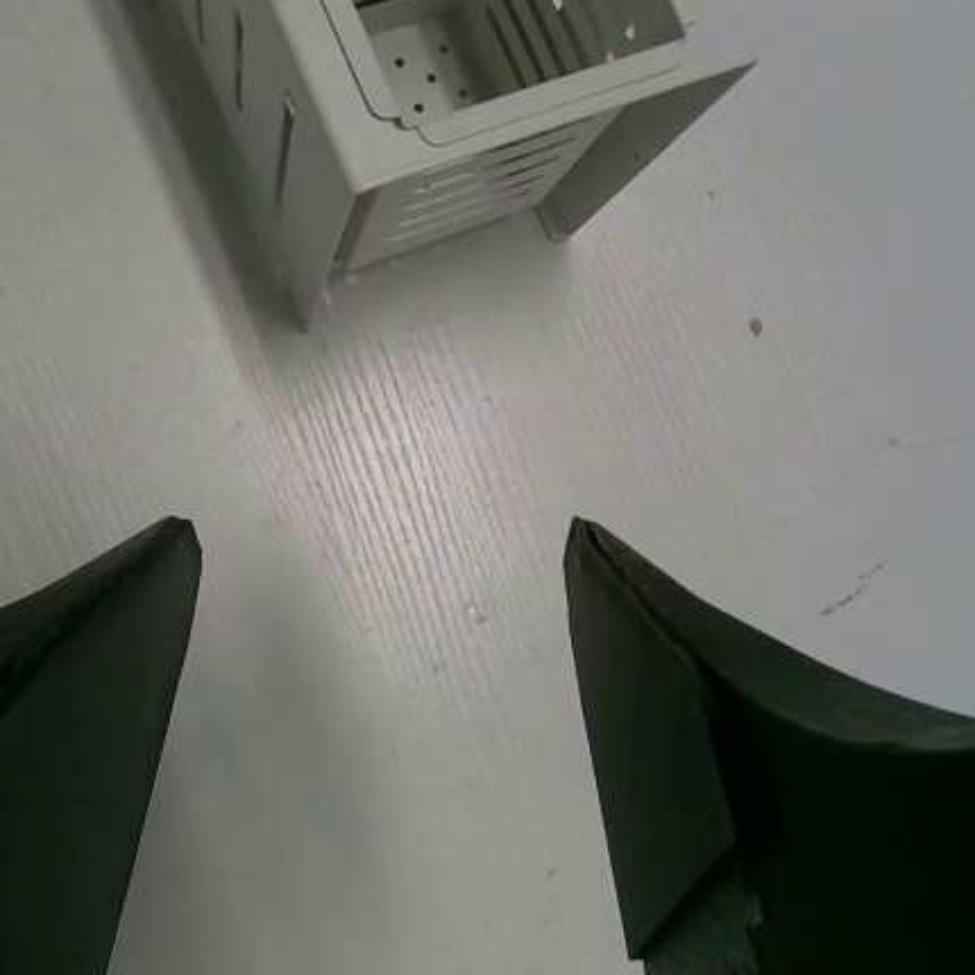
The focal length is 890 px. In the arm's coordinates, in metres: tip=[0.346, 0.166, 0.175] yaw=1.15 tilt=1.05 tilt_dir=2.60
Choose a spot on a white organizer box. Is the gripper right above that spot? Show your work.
White organizer box: at (441, 62)
Spot straight below the gripper: (303, 561)
Gap right in the image ≈ 0.040 m
Gap up in the image ≈ 0.171 m
Image right, in the arm's axes = (cos(yaw), sin(yaw)) = (cos(1.15), sin(1.15)) = (0.408, 0.913)
Image up, in the arm's axes = (-sin(yaw), cos(yaw)) = (-0.913, 0.408)
Move = gap right × image right + gap up × image up = 0.040 × (0.408, 0.913) + 0.171 × (-0.913, 0.408) = (-0.140, 0.106) m
Target = tip + move = (0.346, 0.166) + (-0.140, 0.106) = (0.206, 0.272) m
Length of the move = √((-0.140)² + 0.106²) = 0.176 m
Lined up (within 0.02 m)? 0.176 ≥ 0.02, so no
